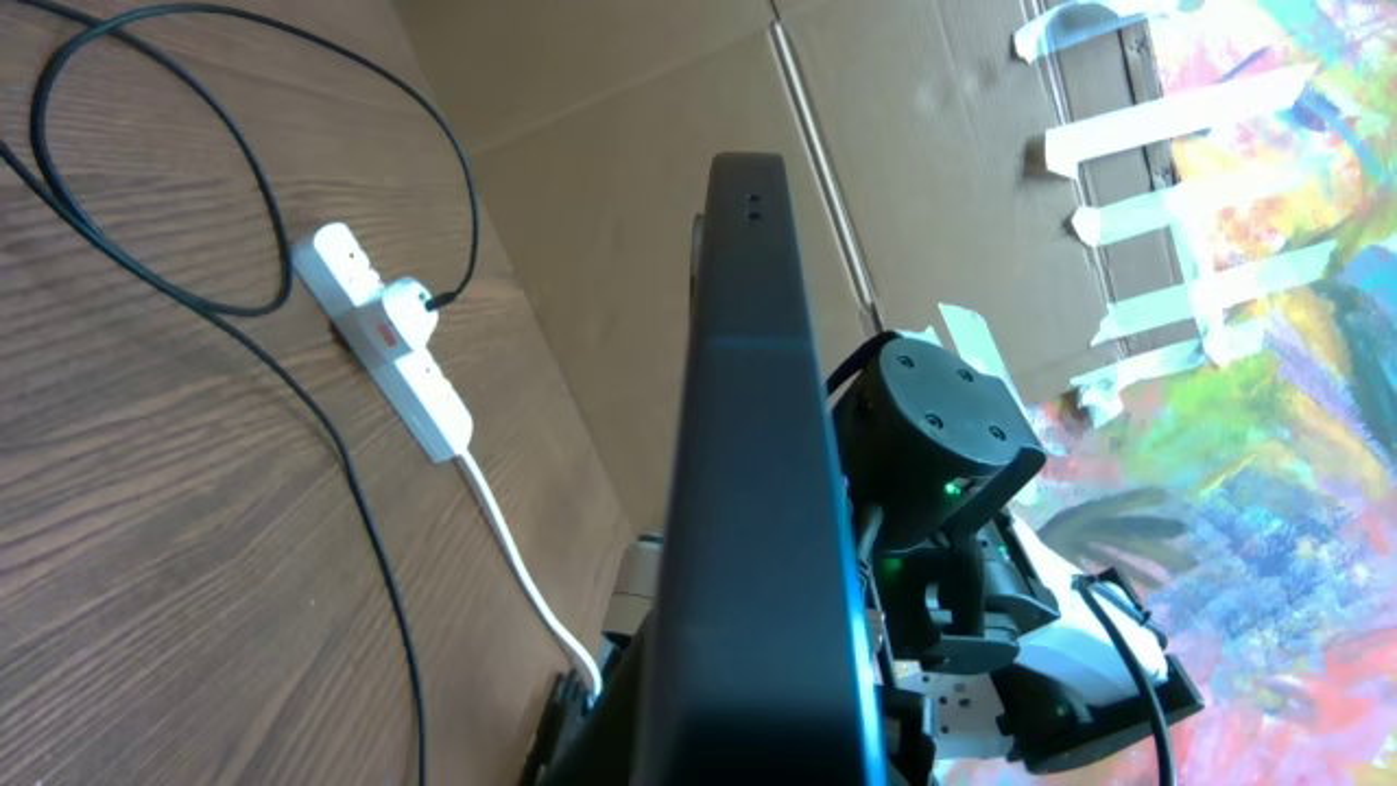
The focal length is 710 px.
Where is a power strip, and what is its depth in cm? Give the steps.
Pixel: (385, 324)
Opposite edges: (322, 227), (470, 432)
Apparent span = sqrt((470 - 322)^2 + (432 - 227)^2) = 253 px
True span: about 20.0 cm
Depth = focal length * true span / apparent span = 710 * 20.0 / 253 = 56.1 cm
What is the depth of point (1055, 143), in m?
0.903
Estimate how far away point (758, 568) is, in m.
0.061
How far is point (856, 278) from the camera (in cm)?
96.2
